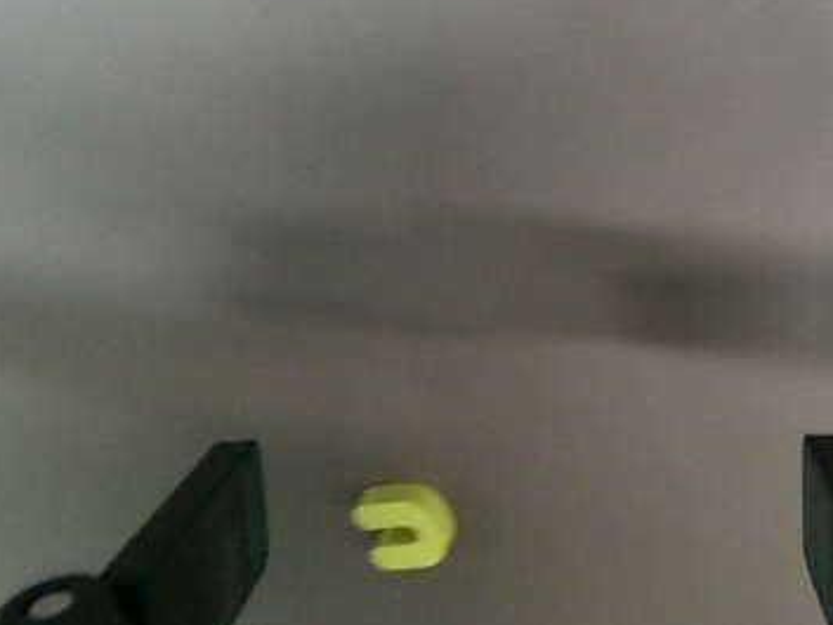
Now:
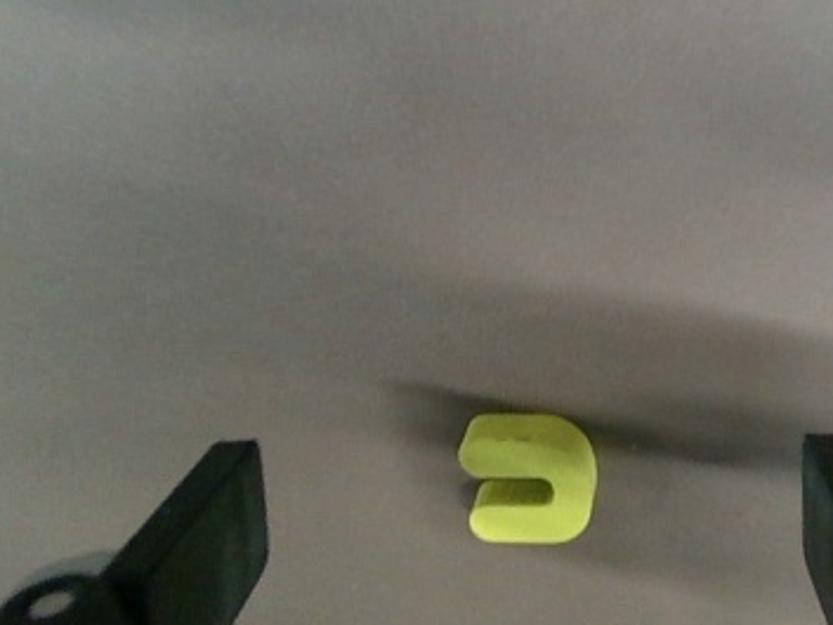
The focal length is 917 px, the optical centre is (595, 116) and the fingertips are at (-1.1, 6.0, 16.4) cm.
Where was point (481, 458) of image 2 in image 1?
[371, 516]
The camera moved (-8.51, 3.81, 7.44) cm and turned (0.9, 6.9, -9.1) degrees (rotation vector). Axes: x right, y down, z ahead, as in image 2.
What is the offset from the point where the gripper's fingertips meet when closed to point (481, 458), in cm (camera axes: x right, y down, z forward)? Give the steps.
In image 1: (371, 516)
Lens distortion: small
Corrected for the turn = (371, 516) rotated by (-0.9, -6.9, 9.1) degrees = (182, 499)
Disparity in x = 182 - 481 = -299 px
Pixels from centre = 182 - 595 = -413 px
Depth = (focal length * move right - pixels from centre * move ahead) / disparity = (917 * (-8.51) - (-413) * 7.44) / (-299) = (-7803.67 - (-3072.72)) / (-299) = -4730.95 / (-299) = 15.8 cm
Right of the camera = (x - centre x) * depth / focal length = (481 - 595) * 15.8 / 917 = -2.0 cm
Down from the camera = (y - centre y) * depth / focal length = (458 - 116) * 15.8 / 917 = 5.9 cm
From the fingertips = (right, down, depth) - fingertips = (-2.0, 5.9, 15.8) - (-1.1, 6.0, 16.4) = (-0.9, -0.1, -0.6) cm
Between the fingers? yes
